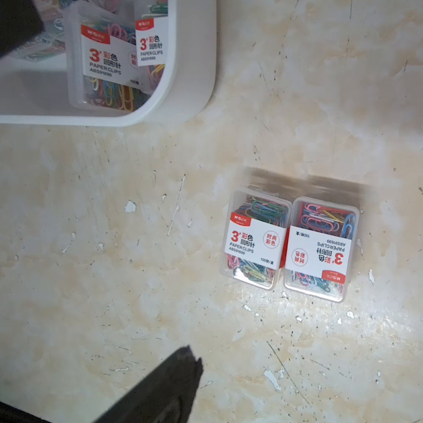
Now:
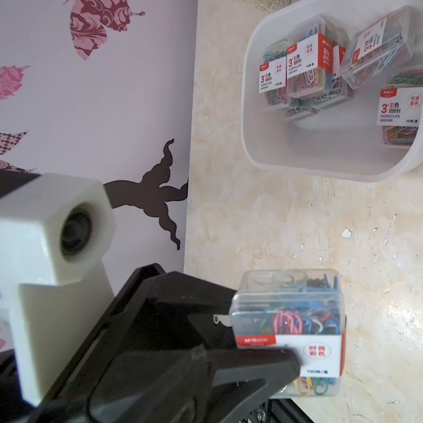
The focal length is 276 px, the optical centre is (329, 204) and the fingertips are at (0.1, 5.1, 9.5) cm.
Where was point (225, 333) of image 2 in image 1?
out of view
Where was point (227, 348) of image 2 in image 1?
out of view
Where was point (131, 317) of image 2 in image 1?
out of view
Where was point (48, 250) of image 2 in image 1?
out of view
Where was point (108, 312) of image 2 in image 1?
out of view
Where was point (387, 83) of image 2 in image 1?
[144, 13]
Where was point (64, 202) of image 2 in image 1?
out of view
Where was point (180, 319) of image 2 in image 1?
out of view
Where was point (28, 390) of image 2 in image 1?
out of view
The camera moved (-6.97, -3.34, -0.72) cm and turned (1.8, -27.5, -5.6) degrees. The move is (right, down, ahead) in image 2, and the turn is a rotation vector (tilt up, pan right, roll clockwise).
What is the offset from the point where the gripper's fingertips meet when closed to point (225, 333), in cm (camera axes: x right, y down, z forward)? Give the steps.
Same point in image 1: out of view, so can't triangulate
Depth by eye ~ 14.5 cm
Right of the camera ~ -5.5 cm
Down from the camera ~ 6.3 cm
From the fingertips = (right, down, depth) - fingertips = (-5.5, 6.3, 14.5) - (0.1, 5.1, 9.5) = (-5.6, 1.2, 5.0) cm
If I closed now, would that point be between the fingertips? no
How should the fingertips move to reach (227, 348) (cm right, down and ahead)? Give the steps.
Same point in image 1: out of view, so can't triangulate
Depth by eye ~ 13.2 cm
Right of the camera ~ -4.9 cm
Down from the camera ~ 6.5 cm
From the fingertips = (right, down, depth) - fingertips = (-4.9, 6.5, 13.2) - (0.1, 5.1, 9.5) = (-5.0, 1.4, 3.7) cm
If I closed now, would that point be between the fingertips? no
